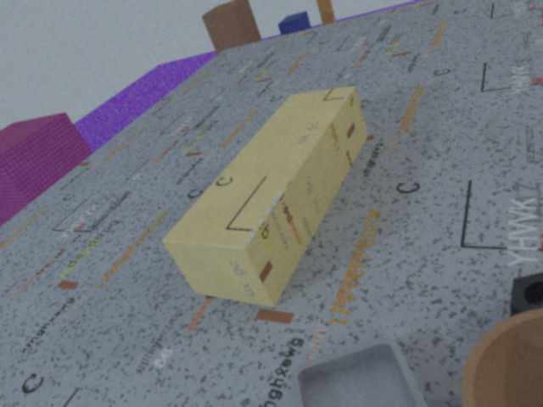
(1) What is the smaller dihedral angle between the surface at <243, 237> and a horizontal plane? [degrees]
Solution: around 0 degrees
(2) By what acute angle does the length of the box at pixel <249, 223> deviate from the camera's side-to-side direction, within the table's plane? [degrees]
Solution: around 63 degrees
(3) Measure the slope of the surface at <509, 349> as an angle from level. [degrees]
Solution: around 70 degrees
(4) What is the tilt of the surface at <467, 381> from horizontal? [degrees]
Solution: around 0 degrees
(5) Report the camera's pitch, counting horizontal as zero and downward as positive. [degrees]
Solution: around 32 degrees
